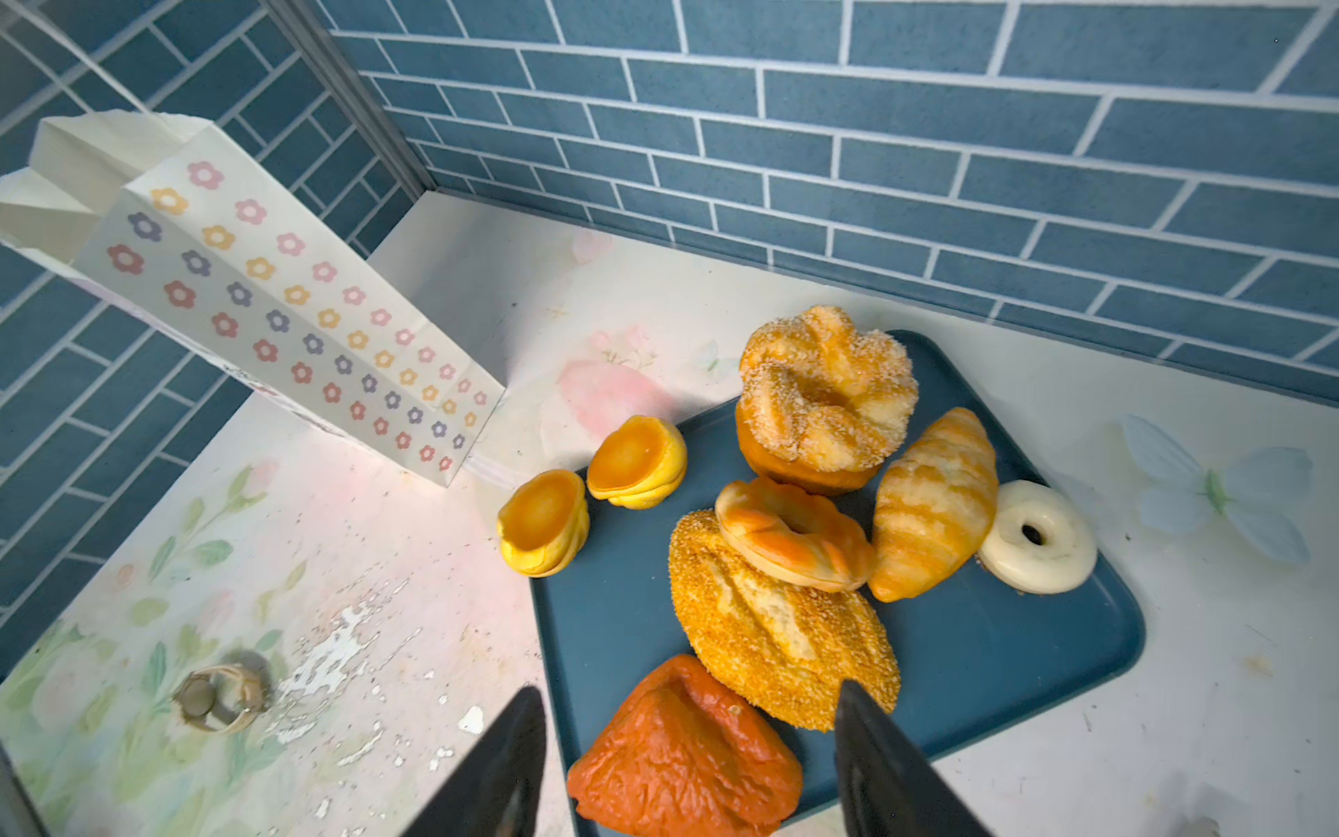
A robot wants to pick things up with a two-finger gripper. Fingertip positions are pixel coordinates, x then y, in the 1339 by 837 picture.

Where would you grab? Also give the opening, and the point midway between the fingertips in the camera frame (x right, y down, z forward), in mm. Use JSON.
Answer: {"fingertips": [[626, 521], [654, 412]], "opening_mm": 90, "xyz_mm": [-32, 20, 380]}

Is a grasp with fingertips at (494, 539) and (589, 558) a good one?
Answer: Yes

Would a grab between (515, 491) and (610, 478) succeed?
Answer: No

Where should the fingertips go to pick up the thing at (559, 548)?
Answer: [[494, 533], [597, 525]]

